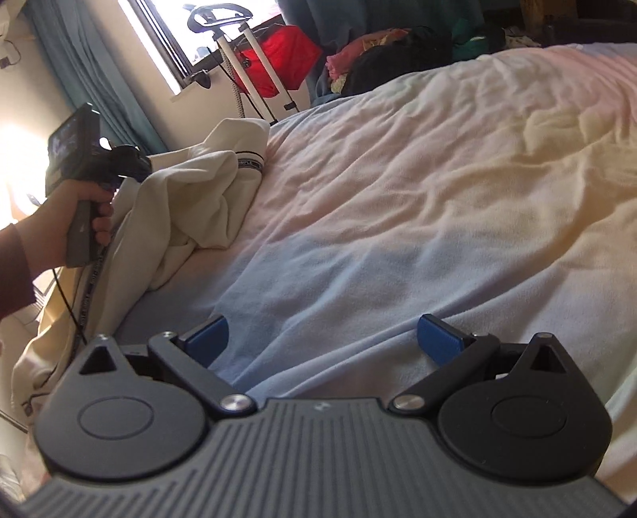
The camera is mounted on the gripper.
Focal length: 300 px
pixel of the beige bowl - no beige bowl in view
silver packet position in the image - silver packet not visible
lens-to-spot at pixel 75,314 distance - 0.264 meters
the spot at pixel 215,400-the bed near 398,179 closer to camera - the spot at pixel 215,400
